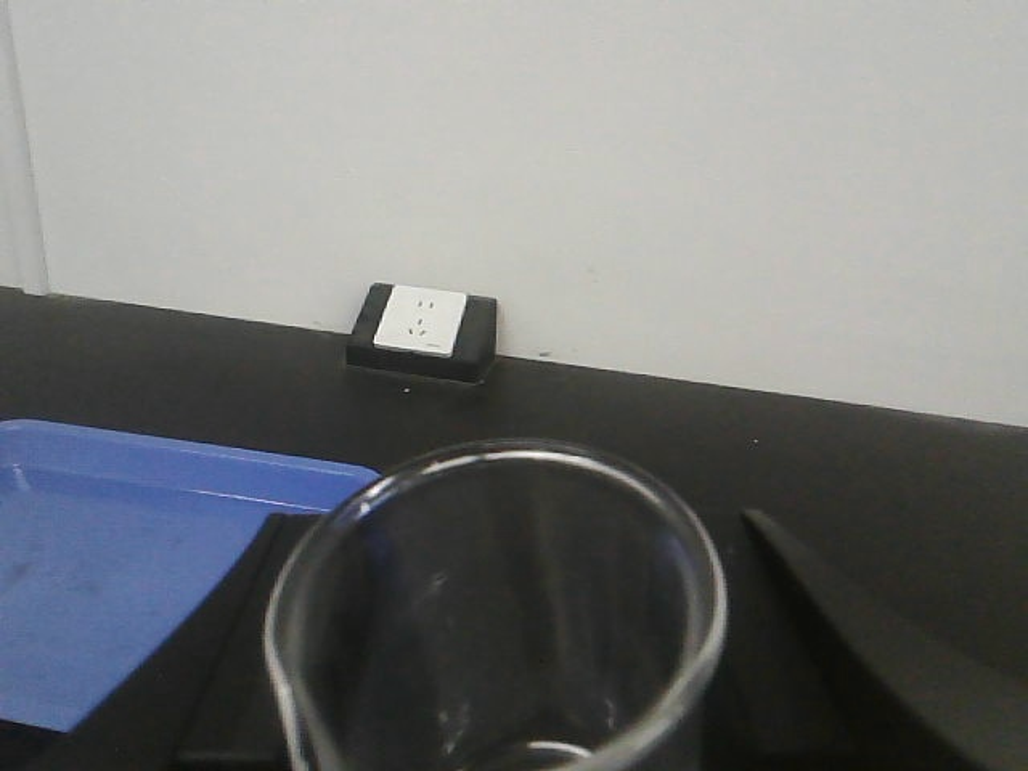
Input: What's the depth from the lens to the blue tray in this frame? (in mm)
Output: 544 mm
